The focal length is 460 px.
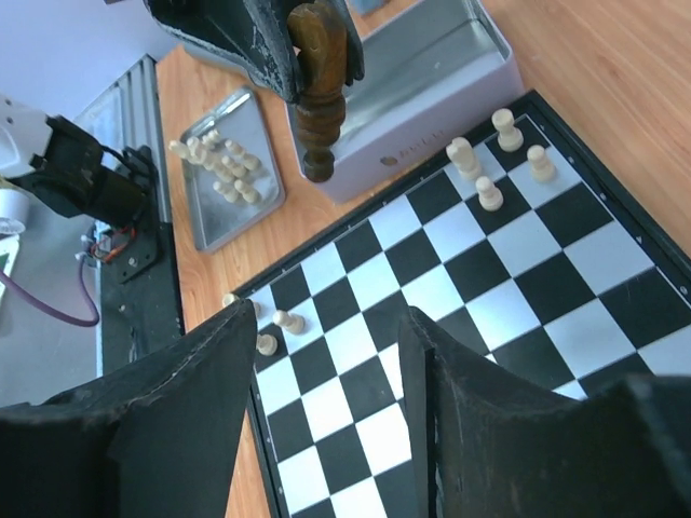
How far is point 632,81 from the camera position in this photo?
33.1 cm

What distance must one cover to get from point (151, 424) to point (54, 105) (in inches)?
34.72

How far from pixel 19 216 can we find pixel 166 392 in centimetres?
83.8

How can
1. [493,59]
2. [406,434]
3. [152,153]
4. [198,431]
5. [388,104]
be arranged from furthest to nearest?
[152,153] → [388,104] → [493,59] → [406,434] → [198,431]

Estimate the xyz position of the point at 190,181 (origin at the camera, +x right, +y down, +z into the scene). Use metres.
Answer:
(-0.187, -0.093, 0.559)

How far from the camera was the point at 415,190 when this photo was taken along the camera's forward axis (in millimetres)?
367

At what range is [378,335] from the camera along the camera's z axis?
339 mm

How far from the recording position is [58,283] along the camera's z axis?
63.4 centimetres

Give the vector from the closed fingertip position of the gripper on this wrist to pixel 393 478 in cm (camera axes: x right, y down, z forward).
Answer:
(3.7, 12.4, 14.9)

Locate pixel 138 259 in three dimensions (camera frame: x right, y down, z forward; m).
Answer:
(-0.243, 0.001, 0.544)

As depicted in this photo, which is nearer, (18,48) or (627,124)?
(627,124)

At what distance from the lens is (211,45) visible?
0.527 feet

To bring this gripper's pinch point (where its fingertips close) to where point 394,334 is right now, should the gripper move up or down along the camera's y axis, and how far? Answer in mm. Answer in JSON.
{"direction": "down", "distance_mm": 36}

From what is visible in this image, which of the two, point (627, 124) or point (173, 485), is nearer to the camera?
point (173, 485)

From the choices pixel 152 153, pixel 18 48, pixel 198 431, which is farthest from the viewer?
pixel 18 48

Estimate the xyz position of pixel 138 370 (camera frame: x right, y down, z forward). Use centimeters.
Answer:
(-4.1, 2.2, 9.1)

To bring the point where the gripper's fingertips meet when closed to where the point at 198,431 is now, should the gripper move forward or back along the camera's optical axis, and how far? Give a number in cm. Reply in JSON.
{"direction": "back", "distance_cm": 5.8}

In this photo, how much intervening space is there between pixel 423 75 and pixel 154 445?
425 millimetres

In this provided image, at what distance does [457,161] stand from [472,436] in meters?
0.29

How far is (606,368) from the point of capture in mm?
260

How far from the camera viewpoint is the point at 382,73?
0.45 m

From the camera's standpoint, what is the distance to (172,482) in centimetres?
7.8

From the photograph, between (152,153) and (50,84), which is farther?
(50,84)

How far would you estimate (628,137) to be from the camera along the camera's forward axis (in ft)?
1.04

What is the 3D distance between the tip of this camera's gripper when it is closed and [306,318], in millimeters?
231

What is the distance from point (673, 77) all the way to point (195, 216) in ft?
1.50

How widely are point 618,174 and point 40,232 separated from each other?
30.56 inches
